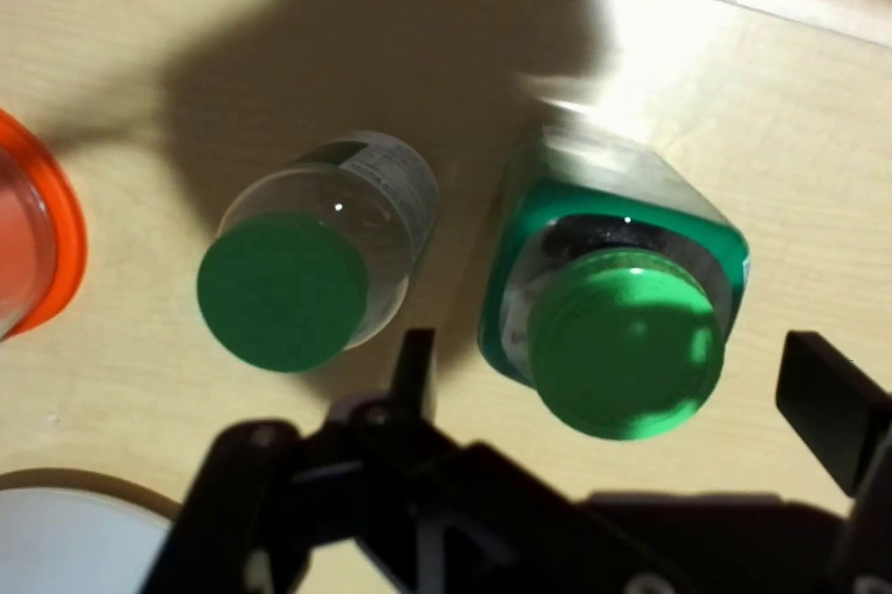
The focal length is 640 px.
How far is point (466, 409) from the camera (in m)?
0.429
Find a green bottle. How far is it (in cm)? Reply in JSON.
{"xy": [619, 273], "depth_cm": 17.1}
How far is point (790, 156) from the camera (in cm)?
36.4
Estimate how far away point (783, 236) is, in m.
0.381
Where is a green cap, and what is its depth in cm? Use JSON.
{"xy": [627, 343], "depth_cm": 17.2}
